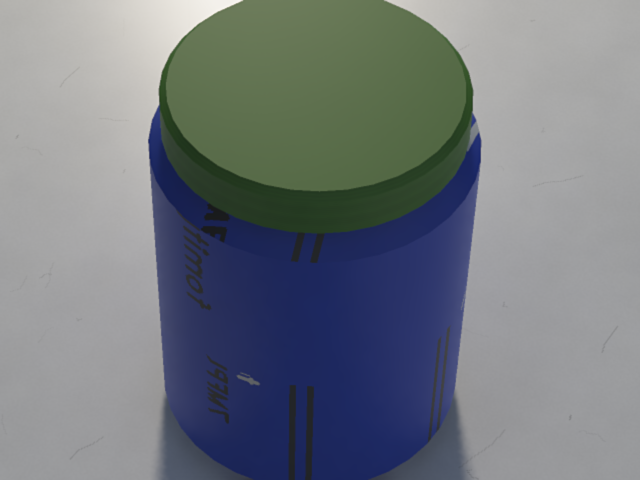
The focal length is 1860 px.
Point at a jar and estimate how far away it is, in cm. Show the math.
Pixel: (313, 234)
Endpoints: (155, 240), (471, 240)
Span in pixels = 471 − 155 = 316 px
Actual span ≈ 8.5 cm
Distance from the camera = focal length × actual span ÷ span in pixels = 1860 × 8.5 ÷ 316 = 50.0 cm
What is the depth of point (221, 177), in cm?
46.1
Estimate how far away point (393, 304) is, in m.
0.486
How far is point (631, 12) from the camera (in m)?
0.695
